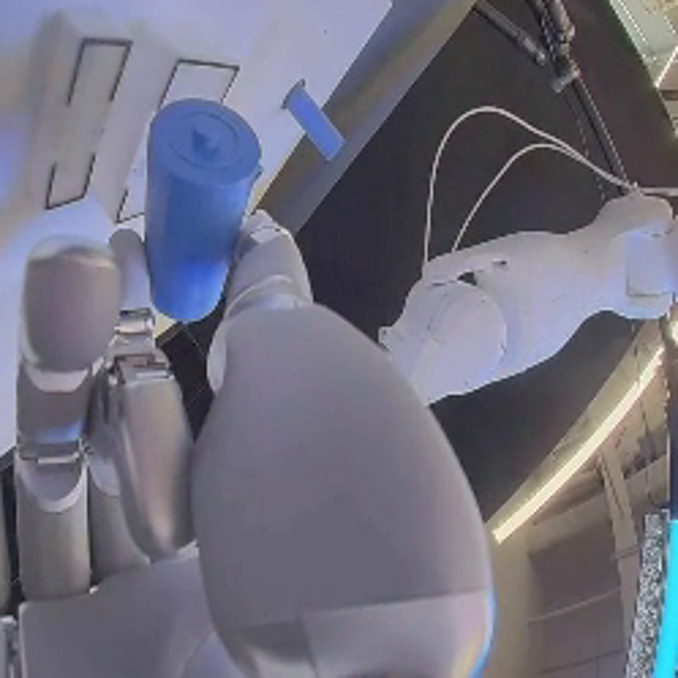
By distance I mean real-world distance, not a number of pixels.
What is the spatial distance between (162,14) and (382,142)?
26.12 inches

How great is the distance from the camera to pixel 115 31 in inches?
3.11

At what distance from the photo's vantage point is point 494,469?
114.3 centimetres

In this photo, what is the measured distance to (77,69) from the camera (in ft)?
0.24

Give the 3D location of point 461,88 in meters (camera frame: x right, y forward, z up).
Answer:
(0.251, 0.638, 0.361)

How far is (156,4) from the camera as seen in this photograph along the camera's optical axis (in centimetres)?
9.0

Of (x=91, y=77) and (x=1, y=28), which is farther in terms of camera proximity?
(x=91, y=77)

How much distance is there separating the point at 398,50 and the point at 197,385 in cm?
87.2

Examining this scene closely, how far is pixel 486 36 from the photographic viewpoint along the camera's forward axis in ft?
1.96

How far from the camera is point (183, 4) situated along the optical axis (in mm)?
100

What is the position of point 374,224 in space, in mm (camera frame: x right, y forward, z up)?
(79, 773, 188)

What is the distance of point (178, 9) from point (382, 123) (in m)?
0.65

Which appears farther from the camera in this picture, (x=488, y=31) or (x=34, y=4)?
(x=488, y=31)

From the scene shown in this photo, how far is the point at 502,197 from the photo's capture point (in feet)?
2.28

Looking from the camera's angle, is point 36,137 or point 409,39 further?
point 409,39

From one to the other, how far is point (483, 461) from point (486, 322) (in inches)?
36.15

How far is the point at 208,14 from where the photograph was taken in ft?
0.37
